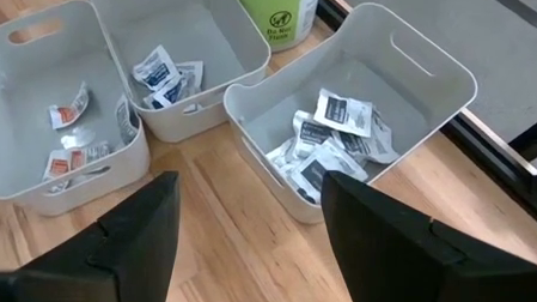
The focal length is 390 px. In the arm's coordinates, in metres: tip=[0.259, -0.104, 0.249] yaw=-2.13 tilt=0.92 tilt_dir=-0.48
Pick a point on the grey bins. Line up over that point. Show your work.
Grey bins: at (188, 46)
Spot straight below the gripper: (261, 299)
Gap right in the picture ≈ -0.074 m
Gap up in the picture ≈ 0.279 m
Picture right, in the arm's axes = (cos(yaw), sin(yaw)) = (cos(-2.13), sin(-2.13)) = (-0.531, -0.848)
Picture up, in the arm's axes = (-sin(yaw), cos(yaw)) = (0.848, -0.531)
Move = gap right × picture right + gap up × picture up = -0.074 × (-0.531, -0.848) + 0.279 × (0.848, -0.531) = (0.276, -0.085) m
New position = tip + move = (0.259, -0.104) + (0.276, -0.085) = (0.535, -0.189) m
Length of the move = √(0.276² + (-0.085)²) = 0.289 m
Lined up already (within 0.02 m)? 0.289 ≥ 0.02, so no
